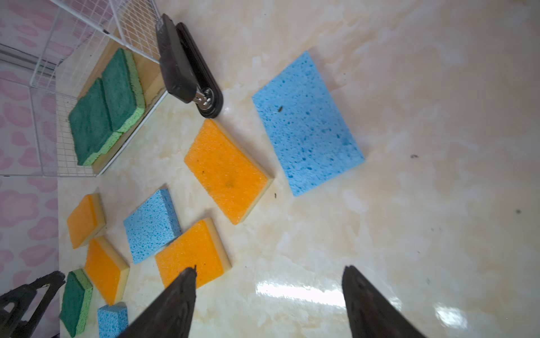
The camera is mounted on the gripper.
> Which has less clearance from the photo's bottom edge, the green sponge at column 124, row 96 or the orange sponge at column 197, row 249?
the orange sponge
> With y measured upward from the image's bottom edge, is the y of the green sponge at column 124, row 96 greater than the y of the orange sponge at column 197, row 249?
yes
